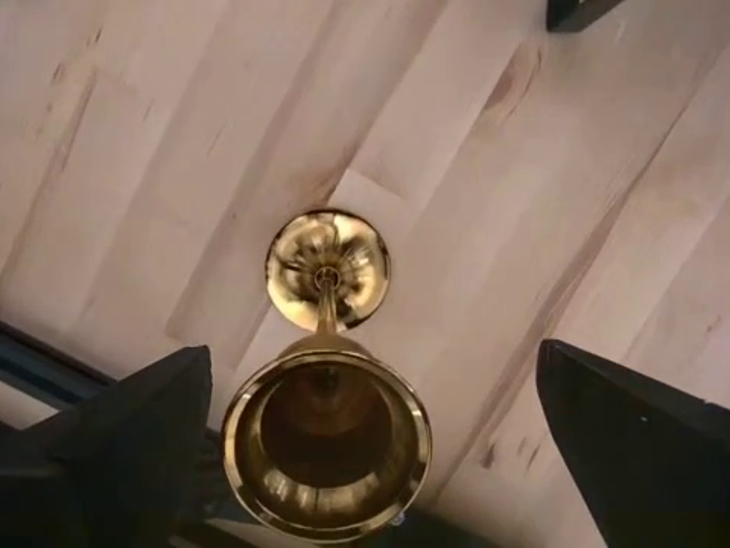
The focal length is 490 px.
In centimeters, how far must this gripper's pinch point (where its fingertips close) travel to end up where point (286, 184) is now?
16.8

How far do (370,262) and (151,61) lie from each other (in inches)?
5.98

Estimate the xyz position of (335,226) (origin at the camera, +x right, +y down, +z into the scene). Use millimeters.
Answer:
(-16, -25, 256)

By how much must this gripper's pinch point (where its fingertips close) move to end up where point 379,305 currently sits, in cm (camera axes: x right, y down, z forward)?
(0.4, -0.3, 15.8)

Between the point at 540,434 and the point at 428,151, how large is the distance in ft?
0.564

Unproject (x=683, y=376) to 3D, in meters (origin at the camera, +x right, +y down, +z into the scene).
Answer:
(0.179, 0.058, 0.287)

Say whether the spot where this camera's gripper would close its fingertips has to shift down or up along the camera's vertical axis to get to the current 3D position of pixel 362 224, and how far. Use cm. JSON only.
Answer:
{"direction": "up", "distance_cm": 4.5}

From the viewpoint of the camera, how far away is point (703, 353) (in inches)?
11.24

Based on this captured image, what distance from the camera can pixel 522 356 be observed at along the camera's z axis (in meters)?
0.279

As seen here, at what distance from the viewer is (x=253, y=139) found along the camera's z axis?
0.252 meters

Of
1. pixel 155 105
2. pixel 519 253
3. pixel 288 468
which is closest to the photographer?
pixel 288 468

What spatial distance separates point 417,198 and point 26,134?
0.678 feet

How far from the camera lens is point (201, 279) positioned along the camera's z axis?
10.27 inches

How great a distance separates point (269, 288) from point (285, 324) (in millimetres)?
23

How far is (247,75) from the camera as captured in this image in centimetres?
24.8

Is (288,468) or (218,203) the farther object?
(218,203)

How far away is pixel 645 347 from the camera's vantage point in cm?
28.3

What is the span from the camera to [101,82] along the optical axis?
0.243 meters

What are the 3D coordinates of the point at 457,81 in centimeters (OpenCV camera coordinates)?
(4.7, -9.8, 25.5)

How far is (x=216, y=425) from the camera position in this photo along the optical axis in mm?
274

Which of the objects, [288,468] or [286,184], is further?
[286,184]

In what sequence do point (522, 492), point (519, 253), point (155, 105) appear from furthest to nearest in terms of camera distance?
point (522, 492)
point (519, 253)
point (155, 105)

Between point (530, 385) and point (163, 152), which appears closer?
point (163, 152)

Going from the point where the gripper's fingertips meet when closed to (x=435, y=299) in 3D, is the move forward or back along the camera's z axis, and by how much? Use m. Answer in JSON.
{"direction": "forward", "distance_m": 0.162}

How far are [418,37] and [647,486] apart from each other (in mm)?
231

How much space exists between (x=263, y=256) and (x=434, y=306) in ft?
0.316

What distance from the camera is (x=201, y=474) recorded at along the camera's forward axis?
237mm
